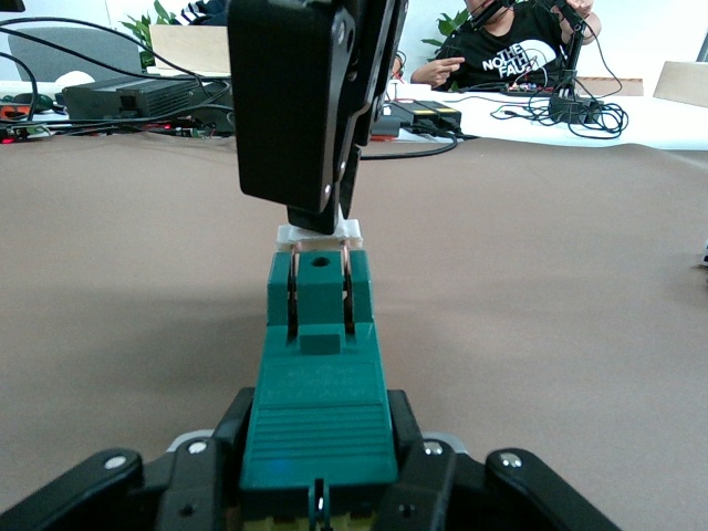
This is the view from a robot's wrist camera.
point (x=69, y=454) depth (millimetres) = 151
distant one of point (x=24, y=141), point (x=664, y=392) = point (x=24, y=141)
distance from point (x=113, y=322) to point (x=664, y=392) (millimetres) = 262
closer: point (x=232, y=65) or point (x=77, y=483) = point (x=77, y=483)
further back: point (x=113, y=322) or point (x=210, y=149) = point (x=210, y=149)
3D dist point (x=77, y=483) to point (x=69, y=454) (millimetres) = 67
